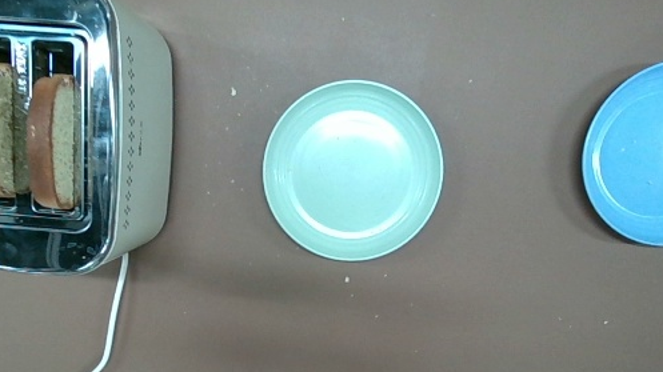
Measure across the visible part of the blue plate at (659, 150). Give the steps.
Real span ≈ 19.0 cm
Edges: (646, 68), (646, 244)
Apparent span = 244 - 68 = 176 px
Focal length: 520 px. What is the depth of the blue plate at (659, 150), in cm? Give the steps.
Depth = focal length * real span / apparent span = 520 * 19.0 / 176 = 56.1 cm
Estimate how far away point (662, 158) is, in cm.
56.5
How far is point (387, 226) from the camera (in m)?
0.59
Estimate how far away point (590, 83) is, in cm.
56.3
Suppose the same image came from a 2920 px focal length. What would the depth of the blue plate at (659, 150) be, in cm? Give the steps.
Depth = focal length * real span / apparent span = 2920 * 19.0 / 176 = 315.2 cm
